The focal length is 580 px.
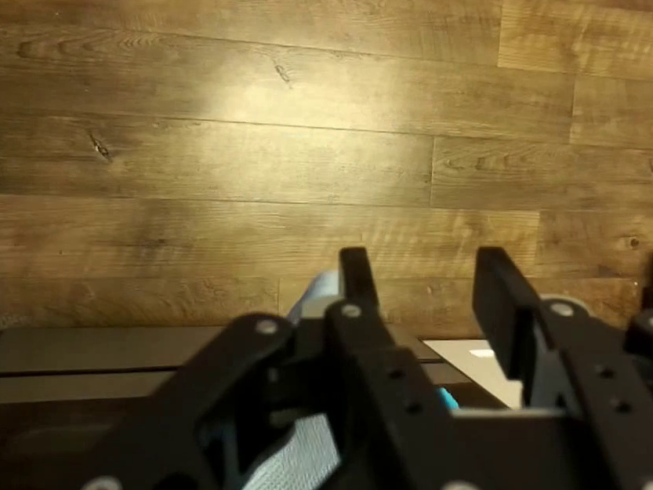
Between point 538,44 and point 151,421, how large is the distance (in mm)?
1388

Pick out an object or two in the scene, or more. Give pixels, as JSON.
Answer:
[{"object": "towel", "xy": [290, 470]}]

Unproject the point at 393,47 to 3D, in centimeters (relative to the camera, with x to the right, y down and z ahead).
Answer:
(14.2, -42.2, 122.0)

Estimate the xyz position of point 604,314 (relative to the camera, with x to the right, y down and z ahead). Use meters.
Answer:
(0.688, 0.173, 1.433)

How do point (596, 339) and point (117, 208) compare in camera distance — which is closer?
point (596, 339)

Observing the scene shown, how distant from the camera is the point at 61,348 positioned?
3.321 ft

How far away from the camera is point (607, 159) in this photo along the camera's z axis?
1370 millimetres

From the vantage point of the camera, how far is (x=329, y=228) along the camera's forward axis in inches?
48.98

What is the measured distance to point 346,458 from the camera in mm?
90

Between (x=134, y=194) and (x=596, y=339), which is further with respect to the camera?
(x=134, y=194)

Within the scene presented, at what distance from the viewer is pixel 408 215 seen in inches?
50.44

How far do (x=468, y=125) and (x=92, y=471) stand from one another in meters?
1.285

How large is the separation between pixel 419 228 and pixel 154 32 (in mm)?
683

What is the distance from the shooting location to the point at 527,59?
1291mm

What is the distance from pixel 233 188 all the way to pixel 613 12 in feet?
3.150

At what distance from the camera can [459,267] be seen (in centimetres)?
132.9

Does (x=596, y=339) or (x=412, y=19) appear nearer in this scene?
(x=596, y=339)

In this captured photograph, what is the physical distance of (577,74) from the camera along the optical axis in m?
1.321
